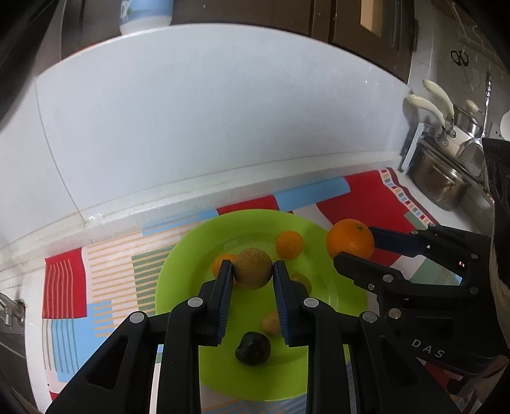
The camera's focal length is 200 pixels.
- nearest pick (the yellowish fruit at (271, 322), the small orange citrus at (289, 244)): The yellowish fruit
- spatial distance the green plate at (178, 271) to the yellowish fruit at (271, 322): 11 centimeters
- width of the small orange citrus at (289, 244) in scene: 3 centimeters
